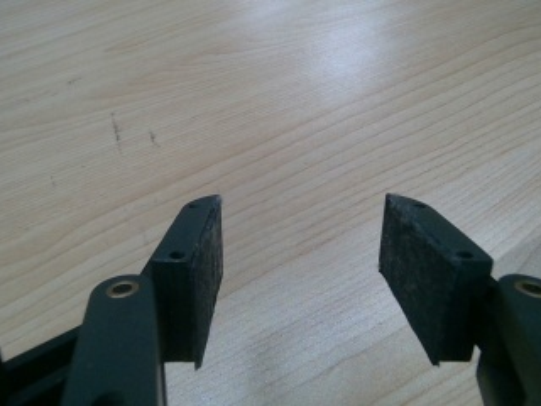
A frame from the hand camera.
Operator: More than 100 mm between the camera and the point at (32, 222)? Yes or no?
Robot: yes
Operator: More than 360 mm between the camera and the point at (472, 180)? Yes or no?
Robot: no
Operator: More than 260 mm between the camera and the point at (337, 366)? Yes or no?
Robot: no
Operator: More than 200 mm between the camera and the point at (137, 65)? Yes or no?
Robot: yes
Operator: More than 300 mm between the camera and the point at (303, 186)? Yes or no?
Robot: no
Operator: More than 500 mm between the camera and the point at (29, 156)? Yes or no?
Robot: no
